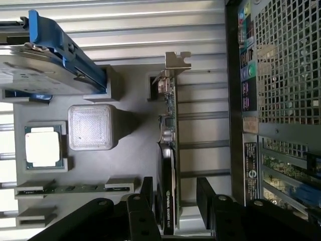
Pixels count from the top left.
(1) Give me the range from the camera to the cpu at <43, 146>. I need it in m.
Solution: 0.245 meters.
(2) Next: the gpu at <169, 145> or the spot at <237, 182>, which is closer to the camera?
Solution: The gpu at <169, 145>.
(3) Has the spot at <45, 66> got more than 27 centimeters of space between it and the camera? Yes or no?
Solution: No.
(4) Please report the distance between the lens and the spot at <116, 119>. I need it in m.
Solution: 0.133 meters.
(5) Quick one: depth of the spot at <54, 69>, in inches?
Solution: 5.6 inches.
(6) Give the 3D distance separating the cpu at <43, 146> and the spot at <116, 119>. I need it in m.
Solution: 0.166 meters.
